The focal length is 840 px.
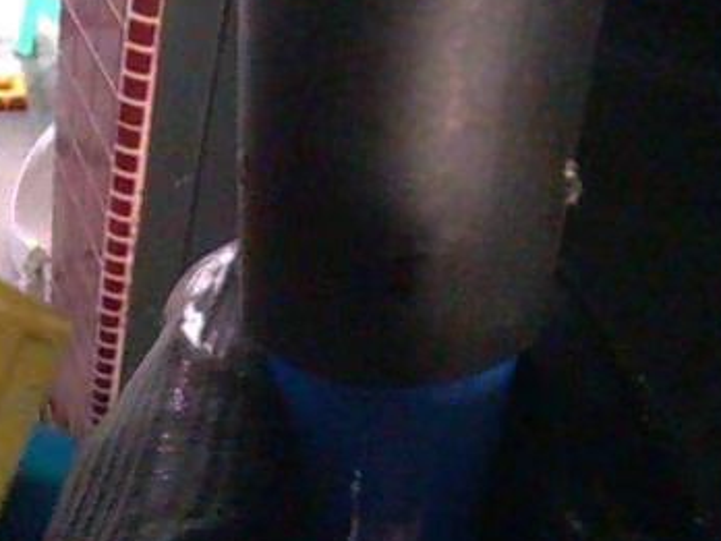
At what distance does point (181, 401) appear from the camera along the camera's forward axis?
6.1 cm

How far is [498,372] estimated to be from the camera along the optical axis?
66mm

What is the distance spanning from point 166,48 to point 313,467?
0.470 m

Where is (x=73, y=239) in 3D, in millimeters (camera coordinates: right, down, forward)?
(-244, -26, 698)

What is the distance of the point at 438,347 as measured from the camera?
0.207 ft

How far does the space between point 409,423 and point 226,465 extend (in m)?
0.015

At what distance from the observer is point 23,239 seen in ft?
3.278

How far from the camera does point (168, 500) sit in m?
0.056

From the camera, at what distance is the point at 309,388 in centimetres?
6.3

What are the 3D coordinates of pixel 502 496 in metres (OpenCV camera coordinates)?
(0.011, 0.018, 0.071)

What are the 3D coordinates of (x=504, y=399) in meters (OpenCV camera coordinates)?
(0.011, 0.010, 0.067)

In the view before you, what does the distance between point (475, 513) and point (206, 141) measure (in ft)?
1.656

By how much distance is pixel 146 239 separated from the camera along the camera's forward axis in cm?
60.6

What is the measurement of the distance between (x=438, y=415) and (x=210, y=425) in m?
0.018

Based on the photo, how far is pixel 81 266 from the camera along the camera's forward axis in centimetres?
67.9

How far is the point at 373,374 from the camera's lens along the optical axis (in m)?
0.063

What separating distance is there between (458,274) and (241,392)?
0.059 ft
